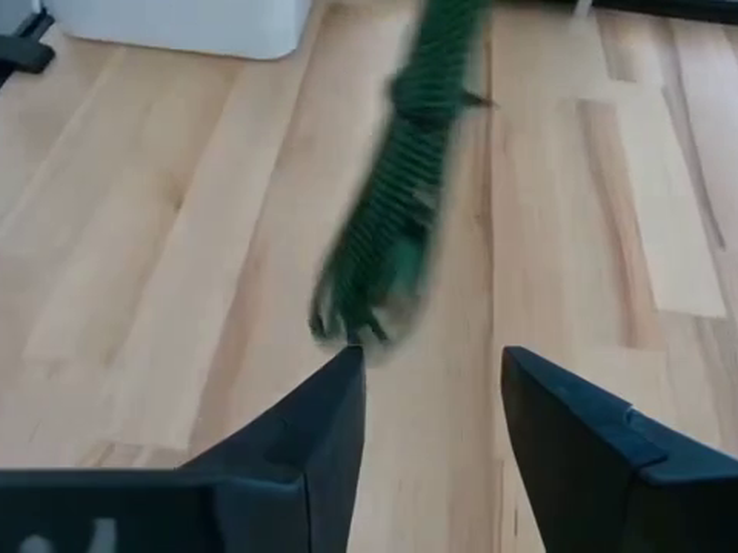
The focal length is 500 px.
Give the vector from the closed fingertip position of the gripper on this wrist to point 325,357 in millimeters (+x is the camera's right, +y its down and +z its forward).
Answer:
(-37, 21, 140)

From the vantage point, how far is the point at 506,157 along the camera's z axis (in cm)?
32.6

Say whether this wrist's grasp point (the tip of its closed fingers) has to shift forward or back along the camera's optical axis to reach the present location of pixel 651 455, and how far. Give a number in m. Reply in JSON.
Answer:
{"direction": "back", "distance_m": 0.049}

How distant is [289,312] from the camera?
261 millimetres

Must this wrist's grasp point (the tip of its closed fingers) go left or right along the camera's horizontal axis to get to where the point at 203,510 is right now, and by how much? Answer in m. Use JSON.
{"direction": "left", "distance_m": 0.027}

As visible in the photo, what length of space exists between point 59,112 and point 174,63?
0.08 m

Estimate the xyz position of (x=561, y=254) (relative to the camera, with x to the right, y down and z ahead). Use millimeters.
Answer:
(114, -13, 286)

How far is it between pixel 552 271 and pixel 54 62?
36.8 cm

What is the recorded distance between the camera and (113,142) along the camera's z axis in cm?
32.0

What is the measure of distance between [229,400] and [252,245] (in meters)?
0.09

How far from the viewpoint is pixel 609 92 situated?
0.36 m

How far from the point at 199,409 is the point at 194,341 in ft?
0.12

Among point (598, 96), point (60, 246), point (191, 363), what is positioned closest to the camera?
point (191, 363)

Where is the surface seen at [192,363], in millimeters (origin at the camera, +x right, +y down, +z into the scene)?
(-85, 42, 245)

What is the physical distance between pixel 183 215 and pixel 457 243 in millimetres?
160

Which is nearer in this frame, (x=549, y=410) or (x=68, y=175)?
(x=549, y=410)

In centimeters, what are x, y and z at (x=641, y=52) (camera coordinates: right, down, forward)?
(22.4, -18.4, 39.4)

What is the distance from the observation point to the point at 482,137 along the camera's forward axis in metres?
0.33

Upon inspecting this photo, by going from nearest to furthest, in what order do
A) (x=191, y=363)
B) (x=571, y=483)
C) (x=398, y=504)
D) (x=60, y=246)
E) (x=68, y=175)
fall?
(x=571, y=483), (x=398, y=504), (x=191, y=363), (x=60, y=246), (x=68, y=175)

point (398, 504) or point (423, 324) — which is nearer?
point (398, 504)

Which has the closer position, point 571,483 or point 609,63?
point 571,483

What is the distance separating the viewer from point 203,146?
1.052ft

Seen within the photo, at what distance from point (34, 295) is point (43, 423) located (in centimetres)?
7.0

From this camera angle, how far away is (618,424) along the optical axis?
68 mm

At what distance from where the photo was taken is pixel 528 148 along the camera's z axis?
0.33m

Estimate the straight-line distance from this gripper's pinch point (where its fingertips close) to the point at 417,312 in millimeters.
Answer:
155

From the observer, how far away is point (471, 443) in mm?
227
